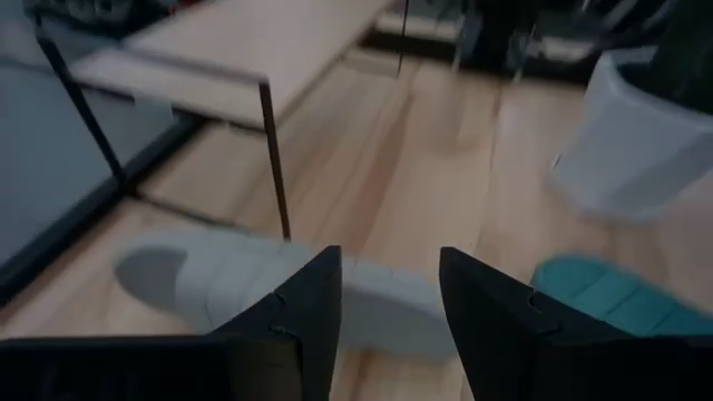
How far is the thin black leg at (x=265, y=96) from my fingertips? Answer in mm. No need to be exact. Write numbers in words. one hundred seventy-five millimetres
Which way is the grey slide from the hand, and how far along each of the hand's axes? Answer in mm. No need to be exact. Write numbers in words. left by one hundred ten millimetres, then down by sixty-one millimetres, then forward by ninety-nine millimetres
